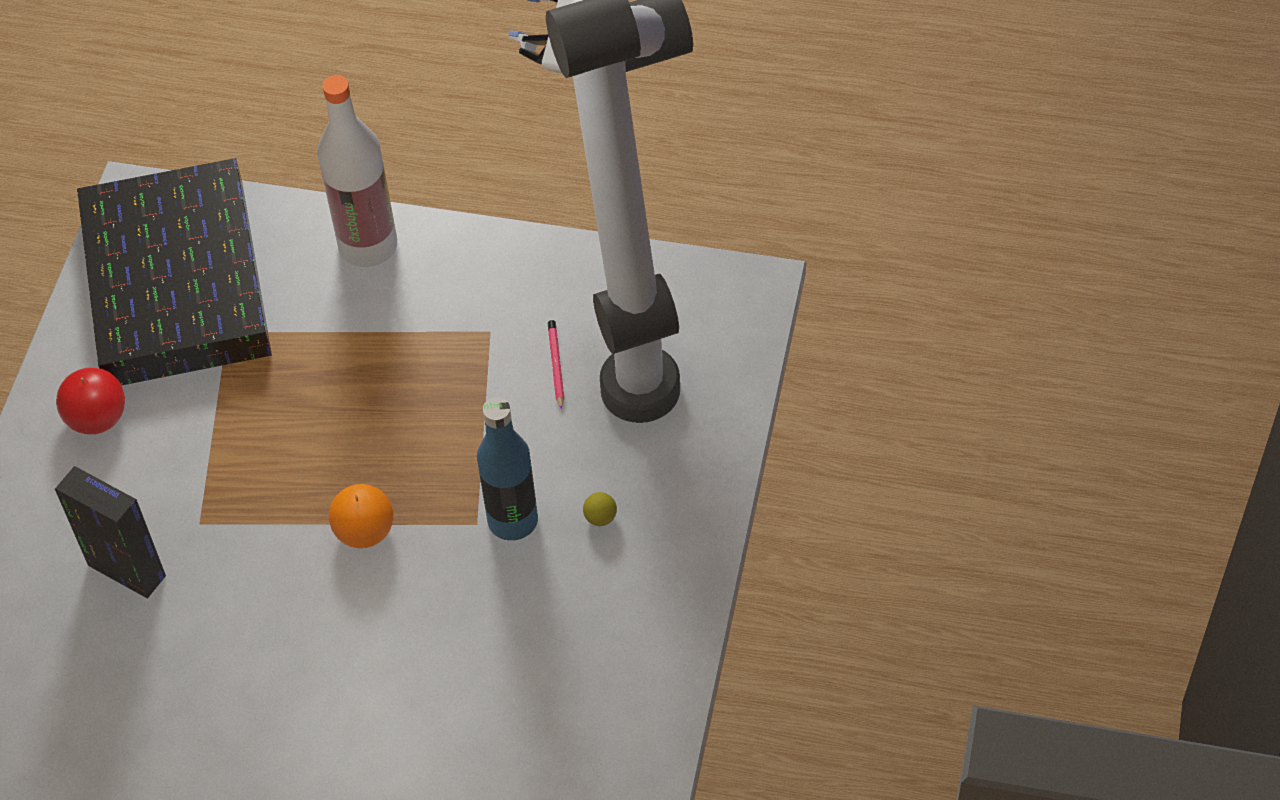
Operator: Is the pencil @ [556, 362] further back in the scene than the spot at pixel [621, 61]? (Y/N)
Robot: Y
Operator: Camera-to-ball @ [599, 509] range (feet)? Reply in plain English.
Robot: I'd say 9.3 ft.
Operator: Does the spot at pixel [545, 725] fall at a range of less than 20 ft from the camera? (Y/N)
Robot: Y
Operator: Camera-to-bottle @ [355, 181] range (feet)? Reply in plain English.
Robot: 9.6 ft from the camera.
